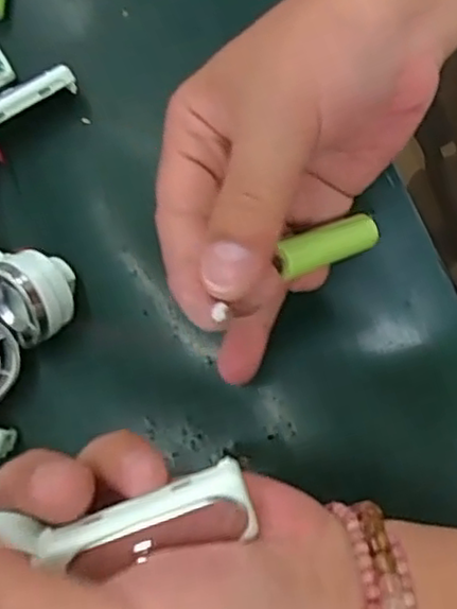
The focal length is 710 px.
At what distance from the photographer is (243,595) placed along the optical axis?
0.19 metres

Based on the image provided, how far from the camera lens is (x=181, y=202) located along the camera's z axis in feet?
0.80

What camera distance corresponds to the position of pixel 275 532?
218 mm

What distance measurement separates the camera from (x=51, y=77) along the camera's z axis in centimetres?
34.2

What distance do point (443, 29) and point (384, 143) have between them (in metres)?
0.05

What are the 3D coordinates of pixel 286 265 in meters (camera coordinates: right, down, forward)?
(0.021, -0.014, 0.253)

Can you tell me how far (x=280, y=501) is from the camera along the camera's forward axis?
23.2cm

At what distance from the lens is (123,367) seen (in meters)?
0.33

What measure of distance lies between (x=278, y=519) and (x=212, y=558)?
1.39 inches

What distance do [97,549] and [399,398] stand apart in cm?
19.3

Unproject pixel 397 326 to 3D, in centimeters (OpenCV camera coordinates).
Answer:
(8.6, 1.0, 35.6)

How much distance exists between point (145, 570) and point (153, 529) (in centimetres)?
1.7

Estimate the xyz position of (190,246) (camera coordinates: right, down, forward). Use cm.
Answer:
(-1.3, -2.0, 23.7)

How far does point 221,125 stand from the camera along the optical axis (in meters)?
0.24

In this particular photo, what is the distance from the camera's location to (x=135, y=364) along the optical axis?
0.33m

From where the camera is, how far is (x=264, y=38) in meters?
0.24

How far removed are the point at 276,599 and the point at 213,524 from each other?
0.03 m

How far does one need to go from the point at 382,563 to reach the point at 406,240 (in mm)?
175
